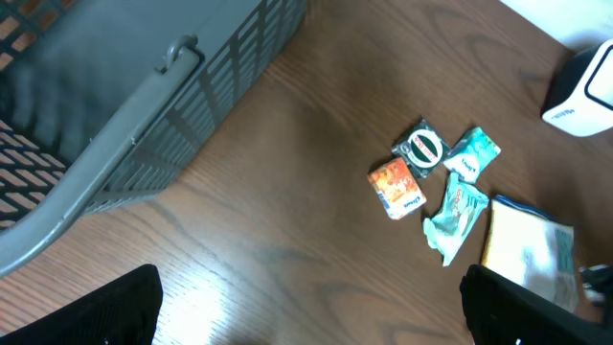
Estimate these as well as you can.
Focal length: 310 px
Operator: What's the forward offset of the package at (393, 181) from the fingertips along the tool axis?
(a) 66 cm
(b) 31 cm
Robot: (b) 31 cm
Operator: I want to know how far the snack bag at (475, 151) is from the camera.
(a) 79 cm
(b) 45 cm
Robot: (b) 45 cm
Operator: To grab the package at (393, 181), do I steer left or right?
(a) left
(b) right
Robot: (b) right
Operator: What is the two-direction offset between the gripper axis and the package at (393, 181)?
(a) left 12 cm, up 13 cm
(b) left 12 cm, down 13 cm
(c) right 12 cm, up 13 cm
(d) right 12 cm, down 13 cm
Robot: (d) right 12 cm, down 13 cm
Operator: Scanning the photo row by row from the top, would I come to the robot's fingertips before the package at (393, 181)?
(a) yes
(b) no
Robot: (b) no
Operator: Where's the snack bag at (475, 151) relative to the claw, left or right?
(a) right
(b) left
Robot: (a) right
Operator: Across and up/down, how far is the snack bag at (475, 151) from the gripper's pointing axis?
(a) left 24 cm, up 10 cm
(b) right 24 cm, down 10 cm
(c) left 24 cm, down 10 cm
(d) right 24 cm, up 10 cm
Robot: (b) right 24 cm, down 10 cm
